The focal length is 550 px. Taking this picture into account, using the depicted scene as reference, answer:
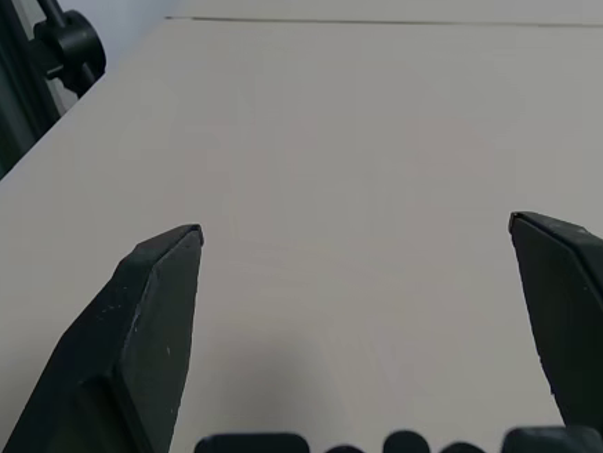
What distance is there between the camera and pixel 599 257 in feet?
0.304

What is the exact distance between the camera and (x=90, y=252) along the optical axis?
0.842ft

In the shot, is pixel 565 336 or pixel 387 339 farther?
pixel 387 339

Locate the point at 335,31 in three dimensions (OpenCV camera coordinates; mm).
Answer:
(28, -157, 434)

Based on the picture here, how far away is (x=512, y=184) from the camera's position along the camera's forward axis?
27.9 cm

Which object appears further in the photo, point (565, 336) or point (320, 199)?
point (320, 199)

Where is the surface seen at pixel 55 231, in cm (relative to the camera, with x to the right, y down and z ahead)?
(-11.9, 0.2, 26.9)

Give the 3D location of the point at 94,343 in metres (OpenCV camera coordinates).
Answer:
(-0.031, 0.017, 0.082)

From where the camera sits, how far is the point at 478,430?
0.603ft

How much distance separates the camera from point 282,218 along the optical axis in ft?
0.879

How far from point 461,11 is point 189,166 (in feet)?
0.941

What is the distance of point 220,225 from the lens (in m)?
0.266

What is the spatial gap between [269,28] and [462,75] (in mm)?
166

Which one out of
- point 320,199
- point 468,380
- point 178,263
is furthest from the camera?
point 320,199

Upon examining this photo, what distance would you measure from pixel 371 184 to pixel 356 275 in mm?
65

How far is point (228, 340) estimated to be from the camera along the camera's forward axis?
0.708ft

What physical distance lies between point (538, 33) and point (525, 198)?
210mm

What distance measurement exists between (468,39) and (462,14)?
0.155 ft

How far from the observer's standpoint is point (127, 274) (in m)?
0.096

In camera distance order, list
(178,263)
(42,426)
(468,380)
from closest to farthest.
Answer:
(42,426)
(178,263)
(468,380)

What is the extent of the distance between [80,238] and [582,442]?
246 mm

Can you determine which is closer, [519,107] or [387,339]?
[387,339]

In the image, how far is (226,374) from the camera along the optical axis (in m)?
0.205
